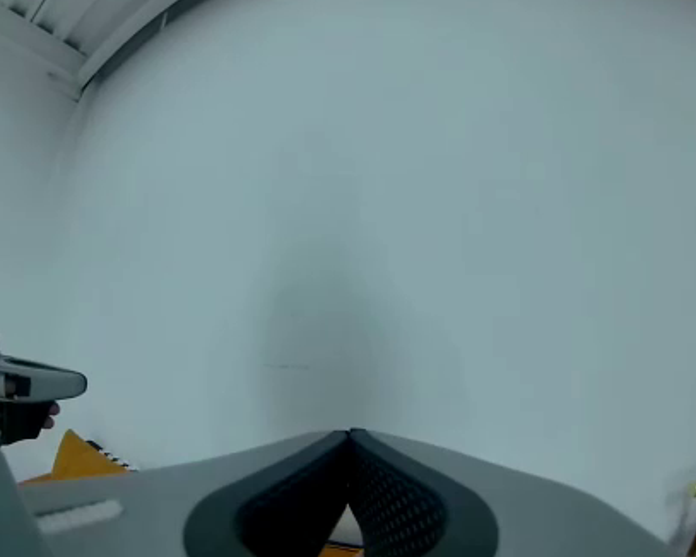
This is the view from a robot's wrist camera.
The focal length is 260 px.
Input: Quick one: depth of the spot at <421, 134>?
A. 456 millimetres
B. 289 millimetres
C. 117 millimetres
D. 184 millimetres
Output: A.
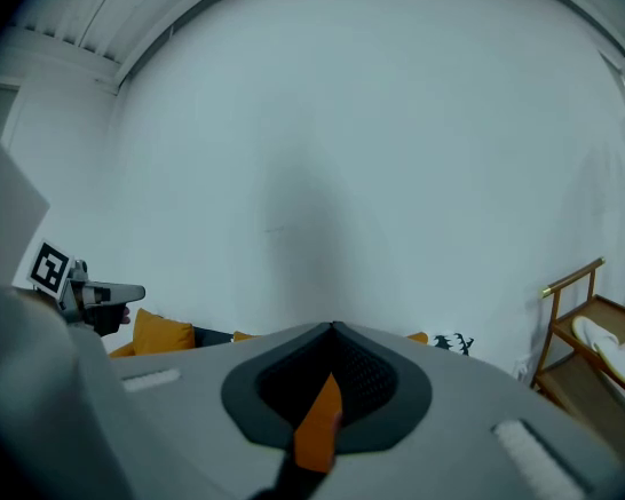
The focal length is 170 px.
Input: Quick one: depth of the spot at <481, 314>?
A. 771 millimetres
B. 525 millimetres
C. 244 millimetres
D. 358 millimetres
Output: D.
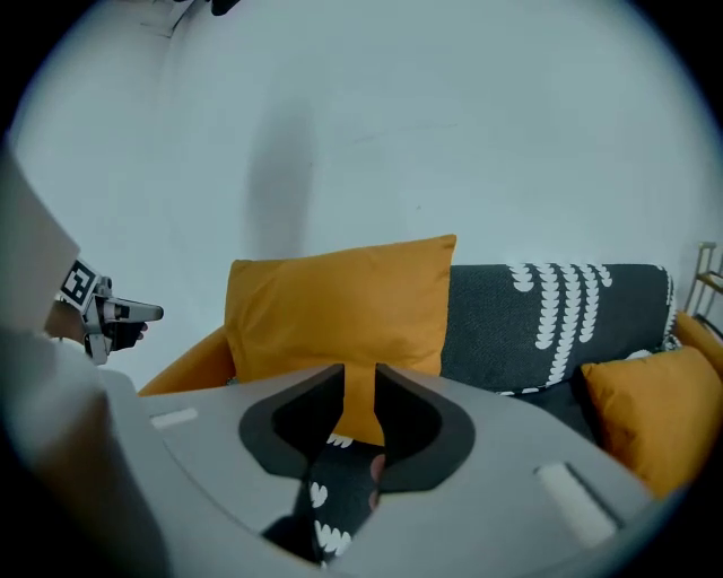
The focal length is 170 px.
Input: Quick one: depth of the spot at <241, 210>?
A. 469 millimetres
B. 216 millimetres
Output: A.
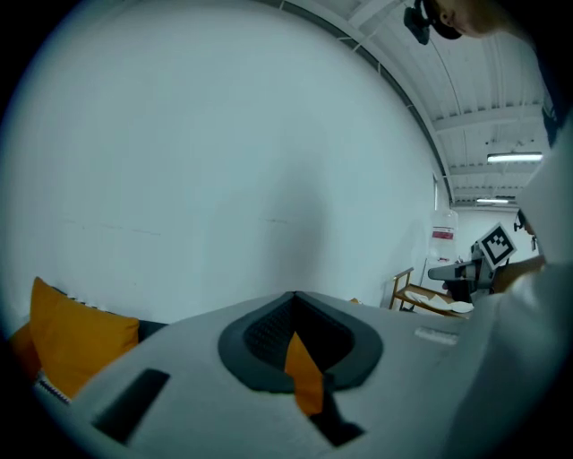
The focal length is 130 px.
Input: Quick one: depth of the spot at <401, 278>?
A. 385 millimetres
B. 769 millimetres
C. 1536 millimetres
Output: B.
